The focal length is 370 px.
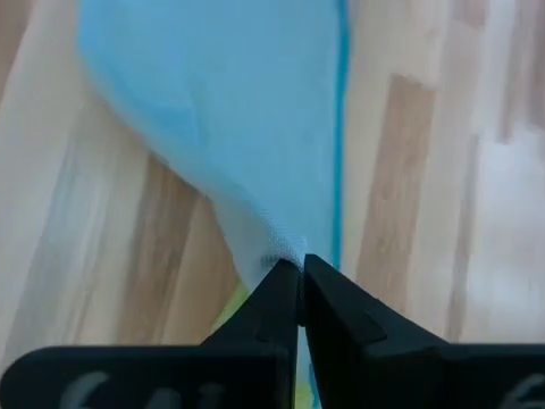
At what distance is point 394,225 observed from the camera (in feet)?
0.983

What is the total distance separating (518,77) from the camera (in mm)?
360

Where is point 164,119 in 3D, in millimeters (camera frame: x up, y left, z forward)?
(58, 74, 250)

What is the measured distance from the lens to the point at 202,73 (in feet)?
0.862

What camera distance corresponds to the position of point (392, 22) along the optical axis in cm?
31.9

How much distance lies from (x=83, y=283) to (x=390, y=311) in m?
0.210

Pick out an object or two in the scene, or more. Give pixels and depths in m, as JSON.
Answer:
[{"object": "darker hem", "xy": [338, 170], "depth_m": 0.288}]

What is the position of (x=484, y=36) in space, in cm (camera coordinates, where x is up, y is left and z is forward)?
(15.8, -20.0, 35.2)

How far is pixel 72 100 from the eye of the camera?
0.763 ft

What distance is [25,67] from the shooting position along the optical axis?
8.88 inches

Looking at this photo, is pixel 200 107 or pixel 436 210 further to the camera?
pixel 436 210

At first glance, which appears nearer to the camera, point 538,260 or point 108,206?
point 108,206

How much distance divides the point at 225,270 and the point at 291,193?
0.074 m

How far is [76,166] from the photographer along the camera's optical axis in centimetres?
22.9

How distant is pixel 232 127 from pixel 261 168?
0.120ft

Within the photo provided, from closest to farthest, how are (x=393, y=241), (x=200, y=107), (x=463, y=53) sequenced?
(x=200, y=107)
(x=393, y=241)
(x=463, y=53)

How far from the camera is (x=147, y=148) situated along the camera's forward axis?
245 mm

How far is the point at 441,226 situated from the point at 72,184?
0.284m
